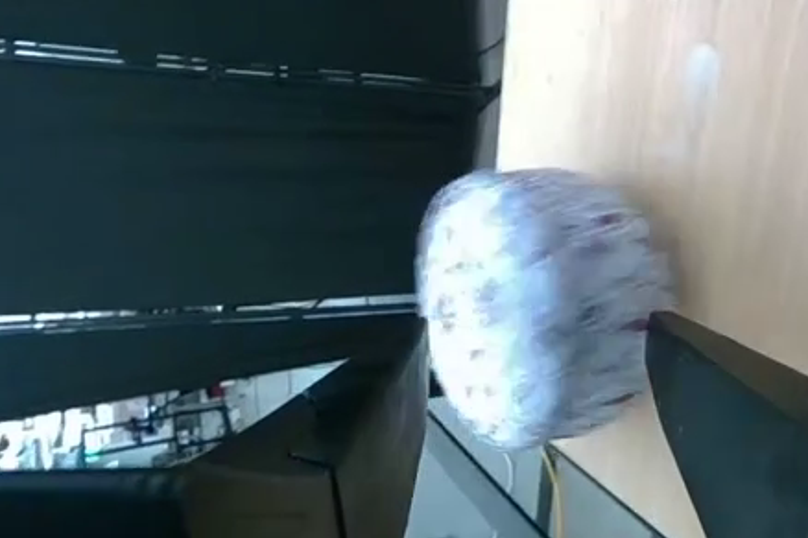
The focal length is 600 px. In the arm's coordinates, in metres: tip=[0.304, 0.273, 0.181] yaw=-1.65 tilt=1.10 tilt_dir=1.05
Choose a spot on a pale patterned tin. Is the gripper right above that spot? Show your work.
Pale patterned tin: pixel (537, 327)
Going straight down, the gripper lands at: (557, 333)
Gap right in the picture ≈ -0.002 m
Gap up in the picture ≈ 0.001 m
Picture right, in the arm's axes = (cos(yaw), sin(yaw)) = (cos(-1.65), sin(-1.65)) = (-0.079, -0.997)
Picture up, in the arm's axes = (-sin(yaw), cos(yaw)) = (0.997, -0.079)
Move = gap right × picture right + gap up × picture up = -0.002 × (-0.079, -0.997) + 0.001 × (0.997, -0.079) = (0.001, 0.002) m
New position = tip + move = (0.304, 0.273) + (0.001, 0.002) = (0.305, 0.275) m
Distance to move = √(0.001² + 0.002²) = 0.002 m
Lined up (within 0.02 m)? 0.002 < 0.02, so yes
